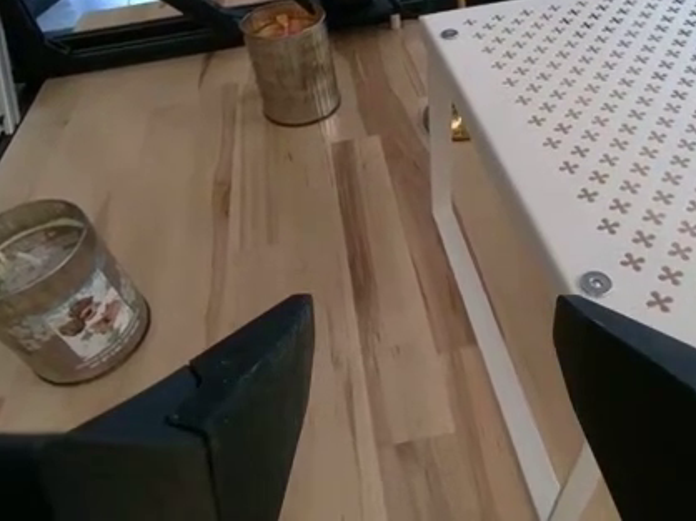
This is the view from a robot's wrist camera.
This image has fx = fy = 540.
* **the ribbed metal can located at (285, 30) width, estimated:** 0.069m
* **the ribbed metal can located at (285, 30) len:** 0.115m
* **measured depth of the ribbed metal can located at (285, 30):** 0.480m
